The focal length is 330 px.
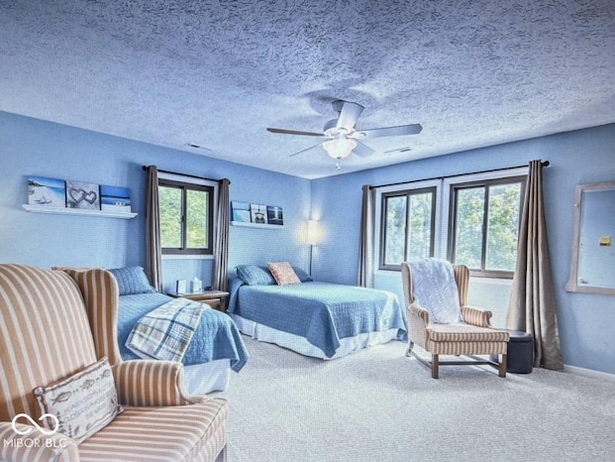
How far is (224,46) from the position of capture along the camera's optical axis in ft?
6.56

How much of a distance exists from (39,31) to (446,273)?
4.08 meters

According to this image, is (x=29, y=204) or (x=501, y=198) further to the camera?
(x=501, y=198)

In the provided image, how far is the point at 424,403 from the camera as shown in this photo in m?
2.56

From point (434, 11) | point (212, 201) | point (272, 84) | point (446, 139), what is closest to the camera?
point (434, 11)

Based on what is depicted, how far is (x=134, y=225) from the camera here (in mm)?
4071

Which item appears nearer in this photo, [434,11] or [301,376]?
[434,11]

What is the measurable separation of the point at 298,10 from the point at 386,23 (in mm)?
477

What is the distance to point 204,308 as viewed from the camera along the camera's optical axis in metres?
2.86

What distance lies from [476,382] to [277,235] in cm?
352

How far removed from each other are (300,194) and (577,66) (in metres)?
4.23

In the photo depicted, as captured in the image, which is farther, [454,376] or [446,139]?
[446,139]

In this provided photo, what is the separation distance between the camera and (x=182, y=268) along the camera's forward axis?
14.6ft

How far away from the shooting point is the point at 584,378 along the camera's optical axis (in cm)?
317

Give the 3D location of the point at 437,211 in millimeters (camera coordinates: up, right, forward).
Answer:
(259, 1733, 4413)

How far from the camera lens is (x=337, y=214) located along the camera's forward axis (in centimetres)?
565

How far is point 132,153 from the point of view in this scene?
405 cm

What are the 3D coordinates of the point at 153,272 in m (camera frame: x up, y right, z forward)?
(-0.50, -1.87, 3.98)

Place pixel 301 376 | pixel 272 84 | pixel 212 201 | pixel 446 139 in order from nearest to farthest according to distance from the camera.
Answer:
pixel 272 84, pixel 301 376, pixel 446 139, pixel 212 201

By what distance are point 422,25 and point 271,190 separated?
3.94m

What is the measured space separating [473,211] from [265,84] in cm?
306

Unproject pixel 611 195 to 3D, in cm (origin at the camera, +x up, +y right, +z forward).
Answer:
(34, 291, 318)

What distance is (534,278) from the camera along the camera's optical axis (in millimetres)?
3449
